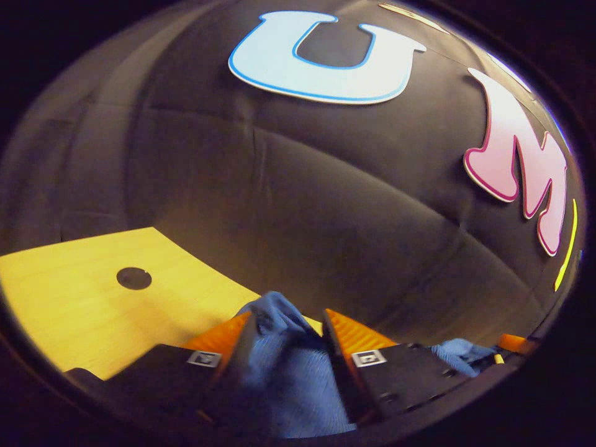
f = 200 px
Q: nearer the camera? the surface at (414, 176) or the surface at (328, 307)
A: surface at (414, 176)
Q: For this photo, is the surface at (298, 228) or the surface at (181, 252) closer to the camera?
A: surface at (298, 228)
Q: What is the distance between the camera and the surface at (239, 198)? [centimeters] Leave out the unit.
A: 27
Q: Depth-wise, which is further back, the surface at (392, 287) or the surface at (184, 258)?
A: surface at (184, 258)
Q: Taking depth into account, what's the distance between the surface at (392, 287) and the surface at (298, 228)? [centimeters] Leave out the unit.
A: 16
Q: What is the Euclidean distance between the surface at (184, 258) and the surface at (414, 176)? [centimeters] Leave out the unit.
A: 39
